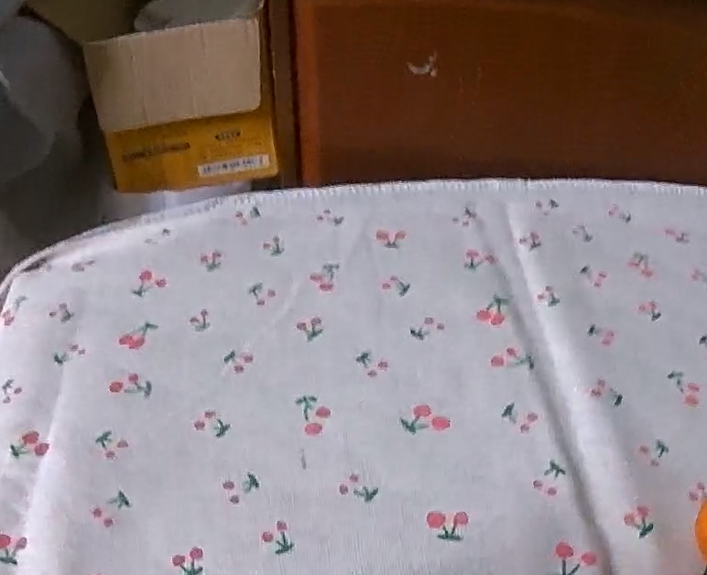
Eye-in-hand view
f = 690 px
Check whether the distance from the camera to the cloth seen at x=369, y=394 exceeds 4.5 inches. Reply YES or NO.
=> YES
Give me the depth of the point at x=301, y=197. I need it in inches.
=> roughly 14.1 inches
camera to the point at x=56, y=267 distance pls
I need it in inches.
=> roughly 13.1 inches
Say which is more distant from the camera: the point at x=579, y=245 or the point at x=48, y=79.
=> the point at x=48, y=79
